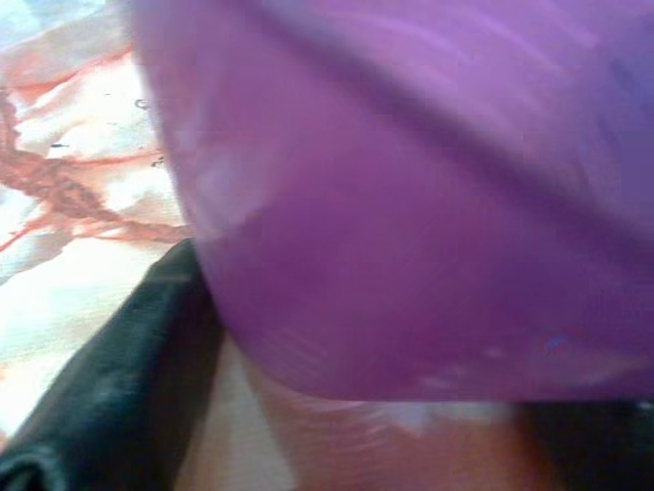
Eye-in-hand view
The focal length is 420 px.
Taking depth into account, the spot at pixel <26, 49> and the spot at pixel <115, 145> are 10.8 cm apart.
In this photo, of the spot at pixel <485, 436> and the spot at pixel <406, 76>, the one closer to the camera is the spot at pixel <485, 436>.
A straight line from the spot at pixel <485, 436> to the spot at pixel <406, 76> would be 9.5 cm long.
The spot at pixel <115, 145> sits 13.8 cm from the camera.
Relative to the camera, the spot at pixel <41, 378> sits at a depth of 8.9 cm.
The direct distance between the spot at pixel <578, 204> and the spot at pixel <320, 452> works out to 9.3 cm.
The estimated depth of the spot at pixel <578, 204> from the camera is 11.3 cm.
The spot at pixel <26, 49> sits 19.4 cm from the camera.
